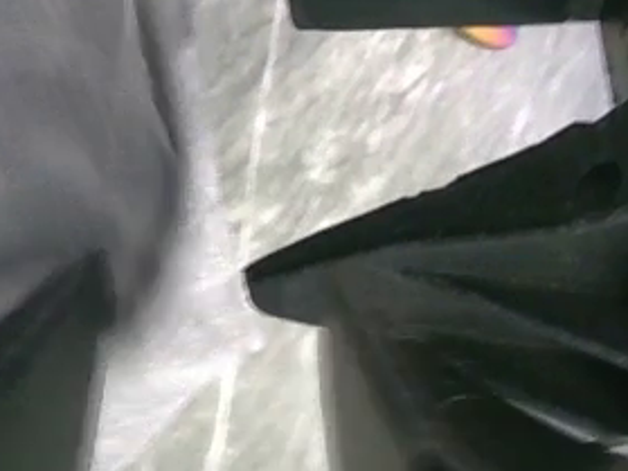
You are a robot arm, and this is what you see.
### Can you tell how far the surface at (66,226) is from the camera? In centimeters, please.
It's roughly 21.8 centimeters from the lens.

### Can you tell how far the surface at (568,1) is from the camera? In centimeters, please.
It's roughly 22.0 centimeters from the lens.

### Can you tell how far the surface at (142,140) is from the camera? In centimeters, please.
It's roughly 22.9 centimeters from the lens.

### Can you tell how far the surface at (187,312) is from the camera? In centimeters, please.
It's roughly 27.6 centimeters from the lens.

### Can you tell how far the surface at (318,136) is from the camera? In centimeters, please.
It's roughly 30.2 centimeters from the lens.

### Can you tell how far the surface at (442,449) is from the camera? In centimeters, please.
It's roughly 7.3 centimeters from the lens.

